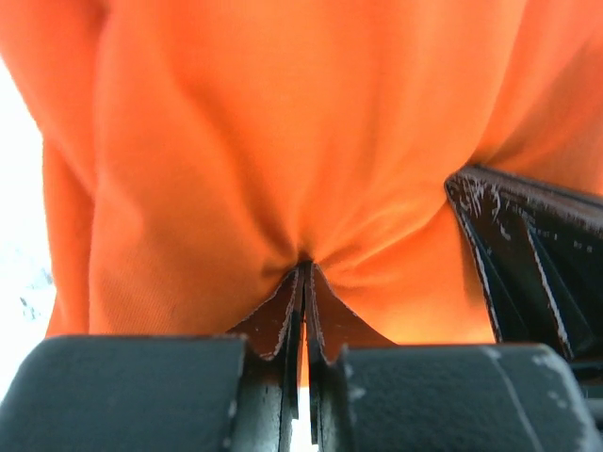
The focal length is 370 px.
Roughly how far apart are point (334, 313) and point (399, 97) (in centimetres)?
7.0

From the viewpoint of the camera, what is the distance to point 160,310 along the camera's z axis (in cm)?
11.3

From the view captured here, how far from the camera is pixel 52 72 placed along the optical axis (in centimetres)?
9.0

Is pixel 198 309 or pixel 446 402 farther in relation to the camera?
pixel 198 309

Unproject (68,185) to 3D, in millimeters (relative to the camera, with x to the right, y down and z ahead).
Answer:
(-67, -12, 102)

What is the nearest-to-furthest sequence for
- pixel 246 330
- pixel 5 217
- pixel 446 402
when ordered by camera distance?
pixel 446 402
pixel 246 330
pixel 5 217

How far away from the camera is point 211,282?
11.8 cm

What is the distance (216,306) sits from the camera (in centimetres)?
12.2

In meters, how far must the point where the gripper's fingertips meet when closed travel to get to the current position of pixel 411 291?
0.046

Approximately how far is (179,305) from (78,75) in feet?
0.227

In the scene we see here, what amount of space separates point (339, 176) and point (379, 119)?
22 millimetres

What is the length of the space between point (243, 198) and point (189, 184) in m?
0.016

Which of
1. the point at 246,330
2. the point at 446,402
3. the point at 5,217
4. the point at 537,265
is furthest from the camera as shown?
the point at 537,265

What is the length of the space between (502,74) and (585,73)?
3.9 centimetres

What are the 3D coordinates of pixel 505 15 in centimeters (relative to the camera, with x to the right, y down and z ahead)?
(6.5, -6.9, 12.0)

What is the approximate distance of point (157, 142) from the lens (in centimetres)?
9.5

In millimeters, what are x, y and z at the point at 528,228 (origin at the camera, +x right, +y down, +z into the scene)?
(77, 0, 128)

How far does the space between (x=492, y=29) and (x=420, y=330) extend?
0.389ft

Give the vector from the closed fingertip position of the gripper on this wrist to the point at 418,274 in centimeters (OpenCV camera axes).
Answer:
(4.8, 0.1, 0.4)

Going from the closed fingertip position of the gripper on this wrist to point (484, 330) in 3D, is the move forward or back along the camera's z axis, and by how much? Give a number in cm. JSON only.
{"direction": "forward", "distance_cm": 2.2}

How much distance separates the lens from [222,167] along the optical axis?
103mm

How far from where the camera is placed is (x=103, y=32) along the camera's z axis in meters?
0.089

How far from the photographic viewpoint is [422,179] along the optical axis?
139 millimetres

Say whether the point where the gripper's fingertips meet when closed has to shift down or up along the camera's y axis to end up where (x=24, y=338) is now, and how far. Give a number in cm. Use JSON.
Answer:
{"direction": "down", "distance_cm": 1.9}

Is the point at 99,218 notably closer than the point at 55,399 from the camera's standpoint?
No

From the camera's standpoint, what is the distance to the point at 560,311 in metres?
0.121

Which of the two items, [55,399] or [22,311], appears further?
[22,311]
